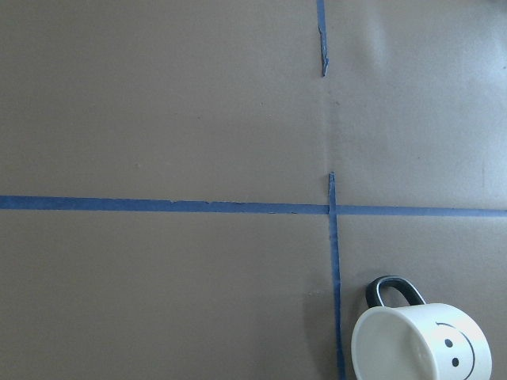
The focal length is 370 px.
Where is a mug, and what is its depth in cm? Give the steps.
Position in the image: (421, 340)
Endpoints: (355, 327), (478, 327)
Size in the image = 478 - 355 = 123 px
True size ≈ 10.9 cm
Depth = focal length · true size / size in the image = 370 · 10.9 / 123 = 32.8 cm
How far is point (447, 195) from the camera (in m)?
0.472
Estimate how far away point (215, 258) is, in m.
0.314
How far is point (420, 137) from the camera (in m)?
0.465
